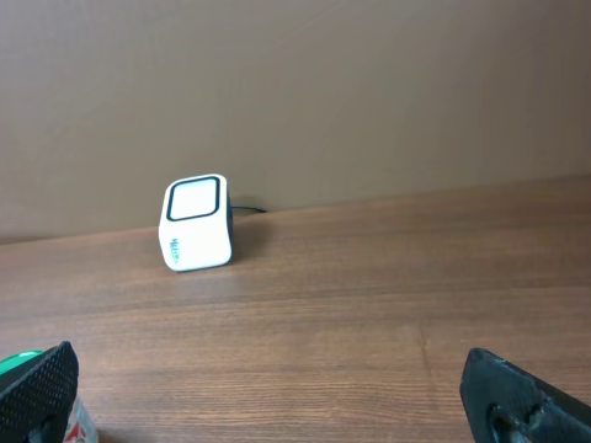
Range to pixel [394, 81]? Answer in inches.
It's roughly 21.7 in from the lens.
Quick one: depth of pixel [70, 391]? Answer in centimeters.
8.9 cm from the camera.
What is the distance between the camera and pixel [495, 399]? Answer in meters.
Its depth is about 0.084 m.
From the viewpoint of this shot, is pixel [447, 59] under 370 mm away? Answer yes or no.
no
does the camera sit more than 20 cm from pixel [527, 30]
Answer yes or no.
yes
